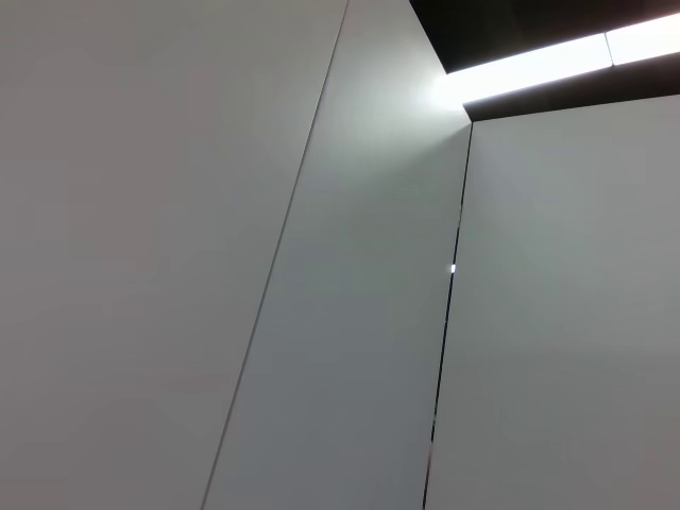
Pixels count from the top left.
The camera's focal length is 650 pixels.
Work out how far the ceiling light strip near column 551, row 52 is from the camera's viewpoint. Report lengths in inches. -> The depth is 85.9 in.
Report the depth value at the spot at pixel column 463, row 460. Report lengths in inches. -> 34.4 in from the camera.
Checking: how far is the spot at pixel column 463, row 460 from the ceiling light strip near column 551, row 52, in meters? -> Close to 1.714 m.
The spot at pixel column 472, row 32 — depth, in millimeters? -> I'd estimate 2619 mm.
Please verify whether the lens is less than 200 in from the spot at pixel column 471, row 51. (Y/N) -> Y
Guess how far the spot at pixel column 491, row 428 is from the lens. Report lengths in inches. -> It's roughly 34.5 in from the lens.
